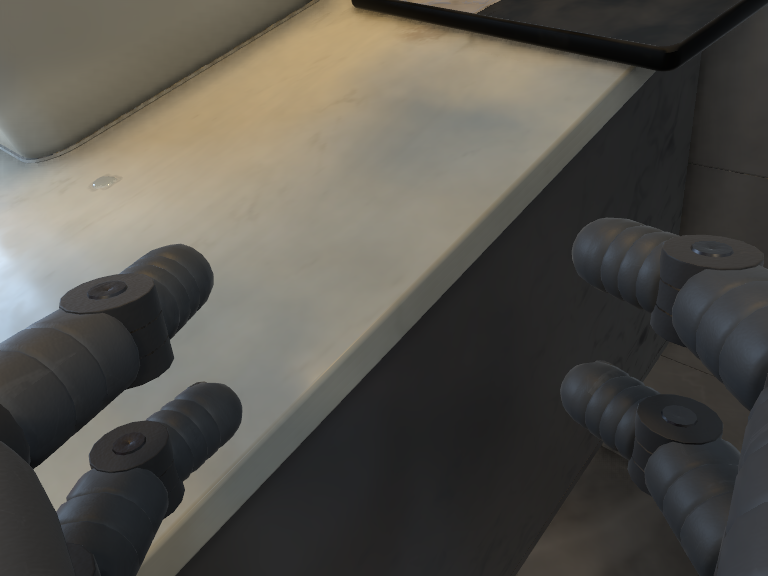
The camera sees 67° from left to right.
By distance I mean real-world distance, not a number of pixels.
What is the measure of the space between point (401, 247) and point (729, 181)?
16.64 inches

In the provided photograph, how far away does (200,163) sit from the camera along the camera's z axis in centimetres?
38.4

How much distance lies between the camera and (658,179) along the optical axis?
0.497 metres

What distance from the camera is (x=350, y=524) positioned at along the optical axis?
1.048 feet

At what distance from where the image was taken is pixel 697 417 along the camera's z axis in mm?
118

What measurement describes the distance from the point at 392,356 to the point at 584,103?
0.174m

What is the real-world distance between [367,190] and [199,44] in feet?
0.964

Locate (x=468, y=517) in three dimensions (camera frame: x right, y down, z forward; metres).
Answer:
(0.065, 0.175, 0.441)

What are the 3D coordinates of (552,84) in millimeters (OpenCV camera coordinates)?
(99, -120, 341)

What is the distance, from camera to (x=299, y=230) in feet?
0.983

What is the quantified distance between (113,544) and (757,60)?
0.544m

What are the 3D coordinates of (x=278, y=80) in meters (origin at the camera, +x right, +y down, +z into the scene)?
(-0.083, -0.163, 0.453)

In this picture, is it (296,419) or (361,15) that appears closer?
(296,419)

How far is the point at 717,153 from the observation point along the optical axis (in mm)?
530

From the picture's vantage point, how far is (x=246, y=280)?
28.1 cm

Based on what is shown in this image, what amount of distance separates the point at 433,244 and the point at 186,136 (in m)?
0.246

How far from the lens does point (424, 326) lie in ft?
1.006

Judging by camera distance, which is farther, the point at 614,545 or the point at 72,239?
the point at 614,545

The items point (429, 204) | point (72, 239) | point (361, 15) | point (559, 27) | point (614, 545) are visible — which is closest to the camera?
point (429, 204)

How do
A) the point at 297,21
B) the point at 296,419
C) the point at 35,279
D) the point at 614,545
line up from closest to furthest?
the point at 296,419, the point at 35,279, the point at 297,21, the point at 614,545

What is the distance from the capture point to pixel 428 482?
14.64 inches

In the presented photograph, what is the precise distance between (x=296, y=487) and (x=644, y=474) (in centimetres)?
18.9
